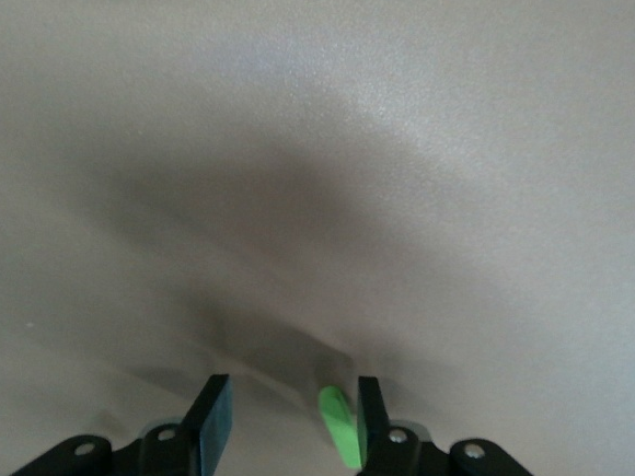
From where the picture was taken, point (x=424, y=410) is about 16.2 cm away.
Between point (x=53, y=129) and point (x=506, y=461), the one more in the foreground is point (x=506, y=461).
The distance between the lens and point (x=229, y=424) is 15.8 cm.
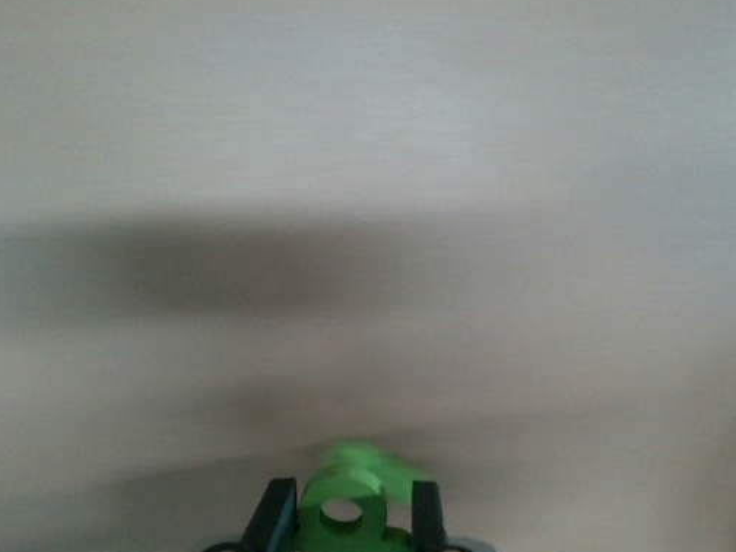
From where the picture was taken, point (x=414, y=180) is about 16.9 cm away.
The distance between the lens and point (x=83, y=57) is 15.6 cm.
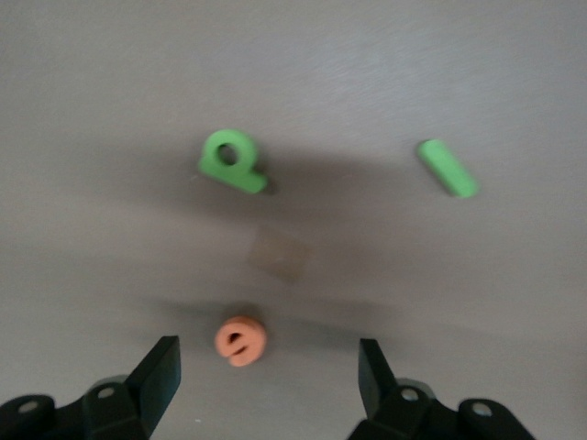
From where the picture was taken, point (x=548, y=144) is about 16.1 cm away.
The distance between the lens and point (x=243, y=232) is 18.6 cm.
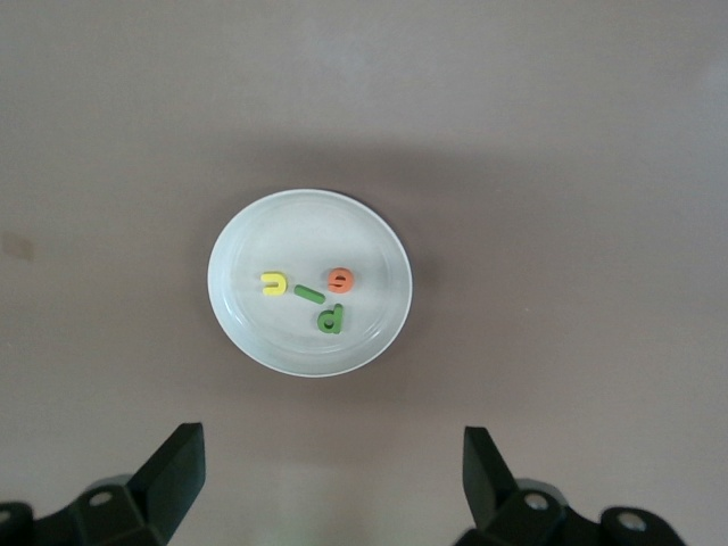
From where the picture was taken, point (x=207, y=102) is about 39.3 cm away.
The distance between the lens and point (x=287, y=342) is 47.1 cm.
